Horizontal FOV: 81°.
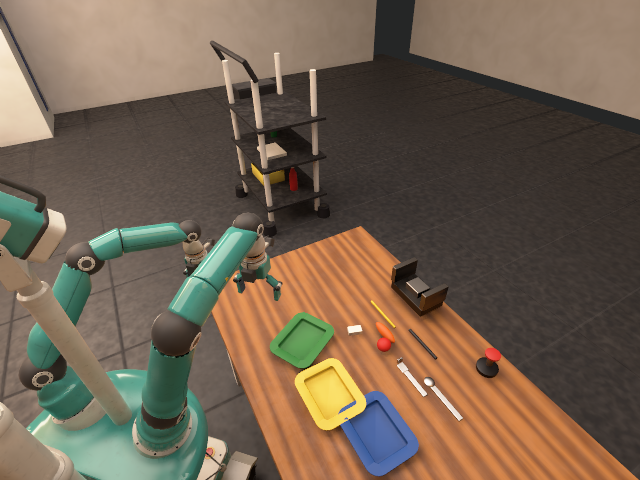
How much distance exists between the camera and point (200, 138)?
4597mm

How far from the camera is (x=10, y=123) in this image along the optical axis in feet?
14.576

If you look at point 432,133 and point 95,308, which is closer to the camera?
point 95,308

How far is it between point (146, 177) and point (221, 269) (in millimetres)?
3517

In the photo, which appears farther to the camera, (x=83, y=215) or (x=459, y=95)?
(x=459, y=95)

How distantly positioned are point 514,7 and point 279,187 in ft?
17.012

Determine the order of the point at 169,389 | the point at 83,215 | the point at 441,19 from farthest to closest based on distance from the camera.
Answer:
the point at 441,19
the point at 83,215
the point at 169,389

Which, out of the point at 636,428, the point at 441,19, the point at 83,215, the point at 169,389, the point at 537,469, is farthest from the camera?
the point at 441,19

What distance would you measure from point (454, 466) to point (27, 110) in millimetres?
5601

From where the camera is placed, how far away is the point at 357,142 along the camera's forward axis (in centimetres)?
440.1

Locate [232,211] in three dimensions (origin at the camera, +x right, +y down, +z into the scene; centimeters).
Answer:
(-77.7, -25.3, 331.5)

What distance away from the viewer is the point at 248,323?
141.8 cm

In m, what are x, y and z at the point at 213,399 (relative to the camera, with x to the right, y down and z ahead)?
(-0.554, 0.830, 1.941)

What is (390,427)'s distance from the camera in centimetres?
109.7

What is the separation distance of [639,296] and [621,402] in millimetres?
904

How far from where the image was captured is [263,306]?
148.3 cm

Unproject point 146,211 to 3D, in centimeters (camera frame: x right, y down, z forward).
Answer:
(-155.5, -25.5, 334.6)

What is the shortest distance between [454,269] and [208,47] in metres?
5.340

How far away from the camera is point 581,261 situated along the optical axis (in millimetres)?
2703

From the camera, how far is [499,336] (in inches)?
86.96

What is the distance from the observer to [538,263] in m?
2.696

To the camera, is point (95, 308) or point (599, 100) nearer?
point (95, 308)

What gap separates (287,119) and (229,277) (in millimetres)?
2072
